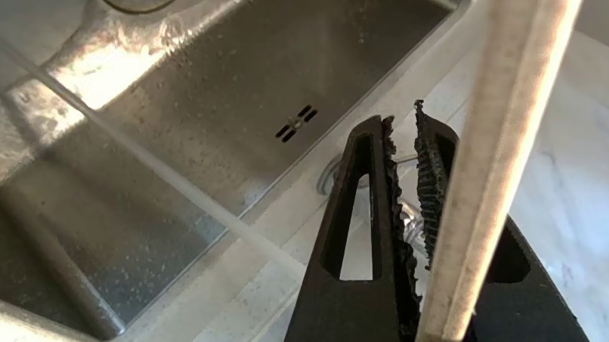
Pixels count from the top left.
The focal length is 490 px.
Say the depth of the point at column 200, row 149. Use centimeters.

Roughly 49 centimeters from the viewpoint.

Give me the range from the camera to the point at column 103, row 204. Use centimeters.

The depth is 47 centimeters.

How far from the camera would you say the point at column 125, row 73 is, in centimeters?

It's roughly 51 centimeters from the lens.

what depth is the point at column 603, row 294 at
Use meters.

0.48 meters or so.

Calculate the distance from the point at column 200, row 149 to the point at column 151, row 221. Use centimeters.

Estimated: 8 centimeters.

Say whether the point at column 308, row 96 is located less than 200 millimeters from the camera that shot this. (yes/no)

No

